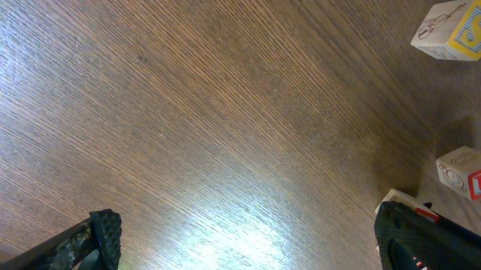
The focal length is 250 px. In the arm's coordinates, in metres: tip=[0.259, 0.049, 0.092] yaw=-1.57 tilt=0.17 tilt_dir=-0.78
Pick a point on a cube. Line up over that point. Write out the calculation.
Cube: at (458, 165)
Going straight down, the gripper lands at: (224, 134)
Error right in the picture ≈ 0.202 m
Error up in the picture ≈ -0.029 m
Picture right, in the arm's axes = (cos(yaw), sin(yaw)) = (cos(-1.57), sin(-1.57)) = (0.001, -1.000)
Picture up, in the arm's axes = (-sin(yaw), cos(yaw)) = (1.000, 0.001)
Move = error right · picture right + error up · picture up = 0.202 · (0.001, -1.000) + (-0.029) · (1.000, 0.001) = (-0.029, -0.202) m
Goal = tip + move = (0.259, 0.049) + (-0.029, -0.202) = (0.230, -0.153) m
Length of the move = √((-0.029)² + (-0.202)²) = 0.204 m
Lined up already (within 0.02 m)? 0.204 ≥ 0.02, so no
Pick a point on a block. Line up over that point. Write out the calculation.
Block: at (446, 37)
Going straight down, the gripper lands at: (224, 134)
Error right in the picture ≈ 0.144 m
Error up in the picture ≈ 0.072 m
Picture right, in the arm's axes = (cos(yaw), sin(yaw)) = (cos(-1.57), sin(-1.57)) = (0.001, -1.000)
Picture up, in the arm's axes = (-sin(yaw), cos(yaw)) = (1.000, 0.001)
Move = error right · picture right + error up · picture up = 0.144 · (0.001, -1.000) + 0.072 · (1.000, 0.001) = (0.072, -0.144) m
Goal = tip + move = (0.259, 0.049) + (0.072, -0.144) = (0.331, -0.095) m
Length of the move = √(0.072² + (-0.144)²) = 0.161 m
Lined up already (within 0.02 m)? 0.161 ≥ 0.02, so no
